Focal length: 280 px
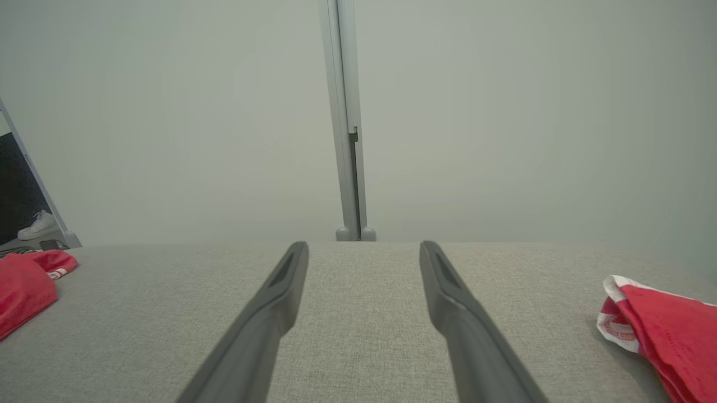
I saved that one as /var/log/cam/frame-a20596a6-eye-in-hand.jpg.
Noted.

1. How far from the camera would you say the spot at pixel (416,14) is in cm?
53.1 centimetres.
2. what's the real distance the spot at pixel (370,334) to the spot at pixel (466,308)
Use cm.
18.4 centimetres.
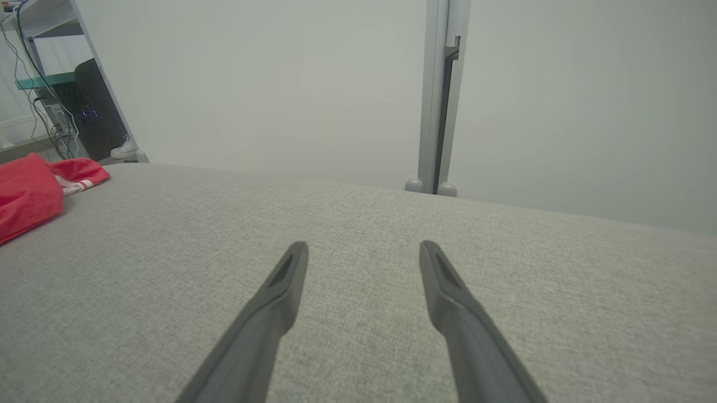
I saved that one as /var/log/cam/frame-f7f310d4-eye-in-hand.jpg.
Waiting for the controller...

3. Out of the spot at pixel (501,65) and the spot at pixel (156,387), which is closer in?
The spot at pixel (156,387).
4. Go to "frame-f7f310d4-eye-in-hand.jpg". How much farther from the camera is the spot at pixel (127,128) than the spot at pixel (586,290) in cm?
74.5 centimetres.
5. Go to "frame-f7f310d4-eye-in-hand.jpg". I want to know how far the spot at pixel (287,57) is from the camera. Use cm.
57.5 centimetres.
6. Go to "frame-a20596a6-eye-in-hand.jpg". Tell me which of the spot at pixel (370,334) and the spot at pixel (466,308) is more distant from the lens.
The spot at pixel (370,334).
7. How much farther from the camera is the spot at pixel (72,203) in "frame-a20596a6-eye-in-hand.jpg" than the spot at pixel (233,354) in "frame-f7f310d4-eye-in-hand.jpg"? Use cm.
79.3 centimetres.
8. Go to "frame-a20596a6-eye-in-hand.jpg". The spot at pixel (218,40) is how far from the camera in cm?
59.8 centimetres.
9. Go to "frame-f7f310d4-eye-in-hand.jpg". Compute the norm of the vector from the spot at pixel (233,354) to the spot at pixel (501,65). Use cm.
54.7 centimetres.
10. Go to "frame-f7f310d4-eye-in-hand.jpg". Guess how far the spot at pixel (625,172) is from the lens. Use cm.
44.7 centimetres.
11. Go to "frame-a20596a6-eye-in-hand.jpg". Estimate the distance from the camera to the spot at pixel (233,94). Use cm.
64.6 centimetres.
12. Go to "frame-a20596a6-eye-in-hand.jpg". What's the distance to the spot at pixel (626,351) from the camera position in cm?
21.0 centimetres.
